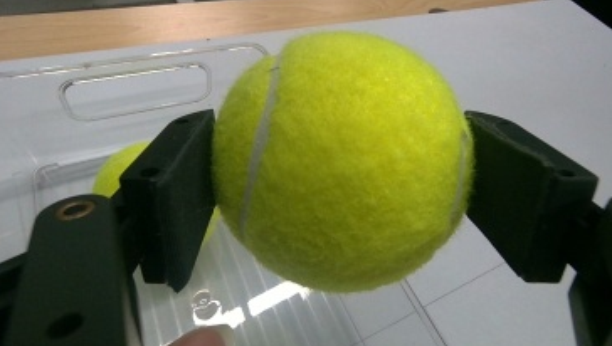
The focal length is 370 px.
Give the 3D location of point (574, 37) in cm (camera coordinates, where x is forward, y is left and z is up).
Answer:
(50.9, -38.6, 19.5)

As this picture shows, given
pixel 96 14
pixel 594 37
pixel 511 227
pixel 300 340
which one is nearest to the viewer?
pixel 511 227

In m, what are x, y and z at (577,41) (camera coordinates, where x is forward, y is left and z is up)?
(0.504, -0.387, 0.188)

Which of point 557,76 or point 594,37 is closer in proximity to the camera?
point 557,76

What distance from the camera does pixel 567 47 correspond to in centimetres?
48.6

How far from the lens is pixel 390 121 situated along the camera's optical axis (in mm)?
74

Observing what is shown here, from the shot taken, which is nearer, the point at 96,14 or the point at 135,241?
the point at 135,241

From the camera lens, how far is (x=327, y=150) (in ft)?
0.242

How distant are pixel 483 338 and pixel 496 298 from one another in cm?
3.2

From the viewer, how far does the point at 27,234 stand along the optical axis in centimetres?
21.9

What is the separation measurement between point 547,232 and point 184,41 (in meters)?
0.348

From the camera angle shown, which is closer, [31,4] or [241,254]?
[241,254]

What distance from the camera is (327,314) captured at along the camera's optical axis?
0.216m

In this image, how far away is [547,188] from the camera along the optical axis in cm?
7.3

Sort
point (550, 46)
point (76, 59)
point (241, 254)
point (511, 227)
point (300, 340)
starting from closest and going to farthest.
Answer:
point (511, 227), point (300, 340), point (241, 254), point (76, 59), point (550, 46)

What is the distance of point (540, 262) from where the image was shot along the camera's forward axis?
3.10 inches

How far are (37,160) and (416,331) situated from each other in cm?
26.9

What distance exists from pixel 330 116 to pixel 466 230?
237 millimetres

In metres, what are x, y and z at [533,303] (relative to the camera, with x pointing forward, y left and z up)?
(0.247, -0.157, -0.090)

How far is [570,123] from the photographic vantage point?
381 millimetres

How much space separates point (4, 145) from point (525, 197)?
11.73 inches

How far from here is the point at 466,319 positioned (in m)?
0.231

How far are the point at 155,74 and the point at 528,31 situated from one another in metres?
0.488
